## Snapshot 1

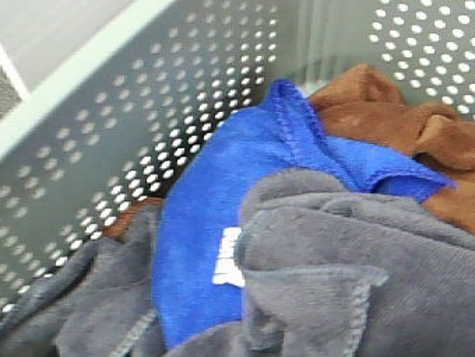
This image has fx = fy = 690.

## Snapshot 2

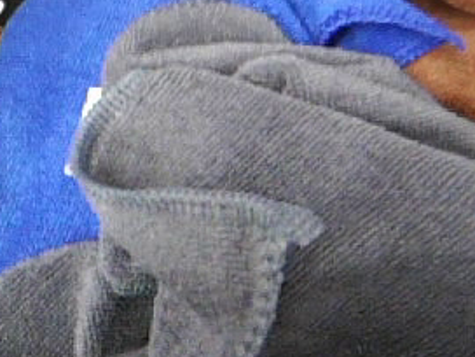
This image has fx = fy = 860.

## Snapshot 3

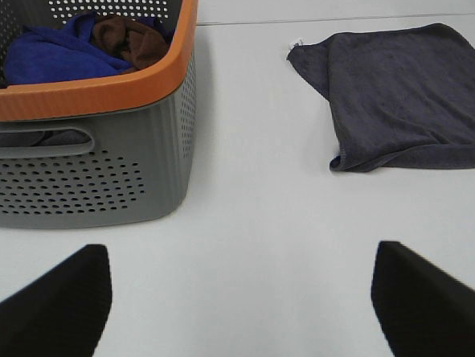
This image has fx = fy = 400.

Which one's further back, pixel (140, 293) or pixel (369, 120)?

Pixel (369, 120)

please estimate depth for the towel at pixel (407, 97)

56.1 cm

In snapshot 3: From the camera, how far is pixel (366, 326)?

35.6 cm

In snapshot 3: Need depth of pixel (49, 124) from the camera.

29.1 cm

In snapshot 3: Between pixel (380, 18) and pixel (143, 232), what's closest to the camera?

Pixel (143, 232)

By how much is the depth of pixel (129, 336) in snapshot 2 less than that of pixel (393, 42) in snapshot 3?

44.1 cm

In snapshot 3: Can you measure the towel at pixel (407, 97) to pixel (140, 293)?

44.1 cm

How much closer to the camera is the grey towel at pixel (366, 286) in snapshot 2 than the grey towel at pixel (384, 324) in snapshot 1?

6.4 cm

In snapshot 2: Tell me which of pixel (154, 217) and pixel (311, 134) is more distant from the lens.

Pixel (311, 134)

